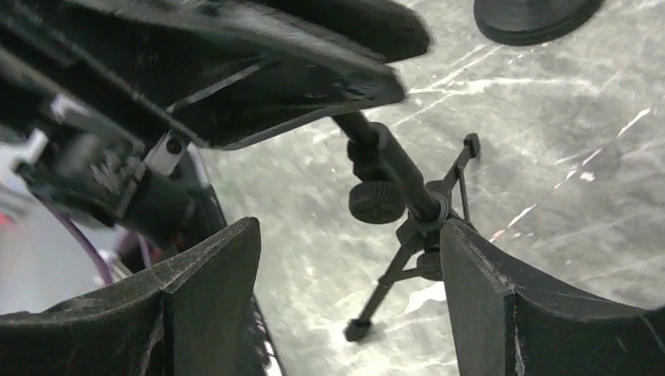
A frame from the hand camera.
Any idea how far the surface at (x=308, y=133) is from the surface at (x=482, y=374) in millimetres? ~361 mm
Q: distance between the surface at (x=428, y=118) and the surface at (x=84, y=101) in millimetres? ~278 mm
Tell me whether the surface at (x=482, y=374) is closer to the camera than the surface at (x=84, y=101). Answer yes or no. yes
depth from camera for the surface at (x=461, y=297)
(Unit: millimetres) ~115 mm
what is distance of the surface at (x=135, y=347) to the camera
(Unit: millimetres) ~75 mm
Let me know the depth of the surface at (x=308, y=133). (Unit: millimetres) ~438 mm
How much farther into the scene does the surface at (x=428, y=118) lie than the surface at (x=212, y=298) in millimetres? ~255 mm
